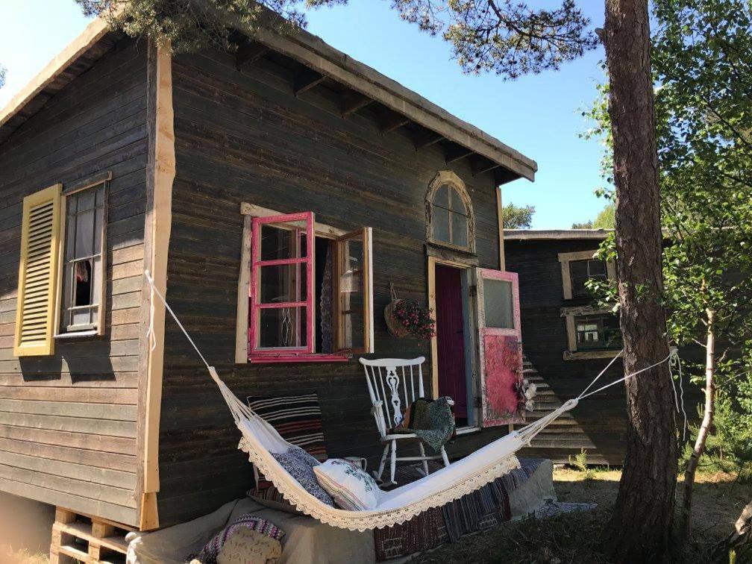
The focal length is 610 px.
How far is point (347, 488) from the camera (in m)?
3.260
